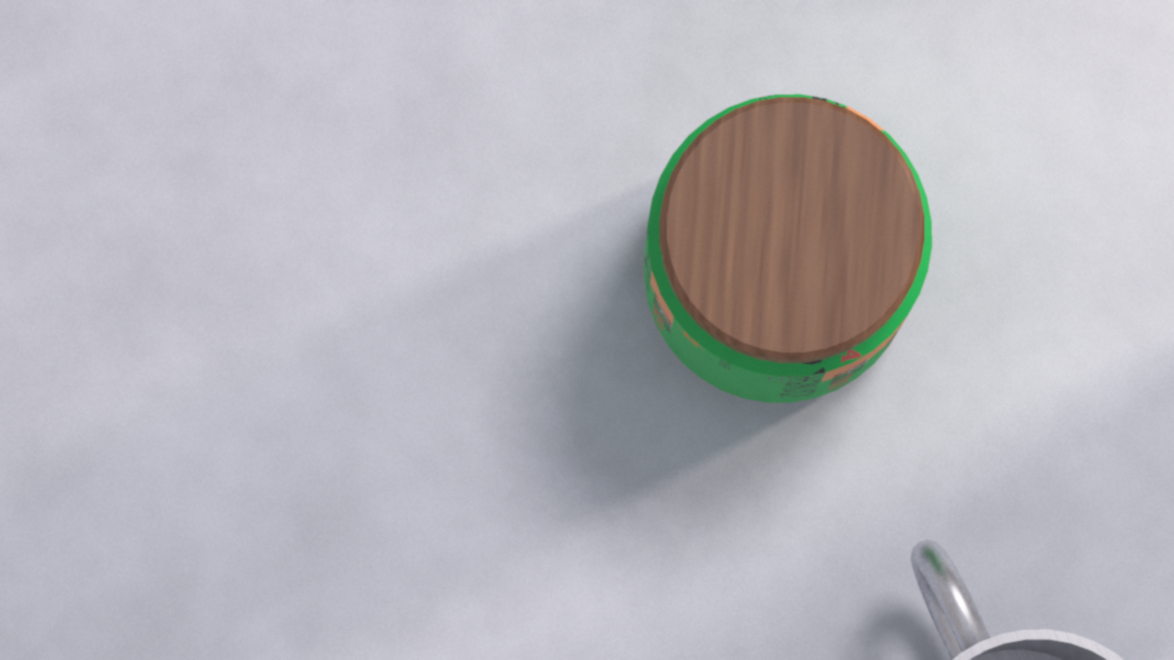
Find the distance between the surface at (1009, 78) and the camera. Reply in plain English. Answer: The picture puts the surface at (1009, 78) at a depth of 5.7 feet.
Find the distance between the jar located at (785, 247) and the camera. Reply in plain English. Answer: The picture puts the jar located at (785, 247) at a depth of 5.2 feet.
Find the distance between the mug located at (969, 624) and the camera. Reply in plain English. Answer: The picture puts the mug located at (969, 624) at a depth of 5.4 feet.
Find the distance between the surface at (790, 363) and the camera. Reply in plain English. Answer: The picture puts the surface at (790, 363) at a depth of 5.3 feet.
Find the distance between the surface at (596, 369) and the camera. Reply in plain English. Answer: The picture puts the surface at (596, 369) at a depth of 5.6 feet.
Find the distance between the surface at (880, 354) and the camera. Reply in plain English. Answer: The picture puts the surface at (880, 354) at a depth of 5.5 feet.
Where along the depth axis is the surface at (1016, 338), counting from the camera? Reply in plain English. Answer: Relative to the camera, the surface at (1016, 338) sits at a depth of 5.6 feet.
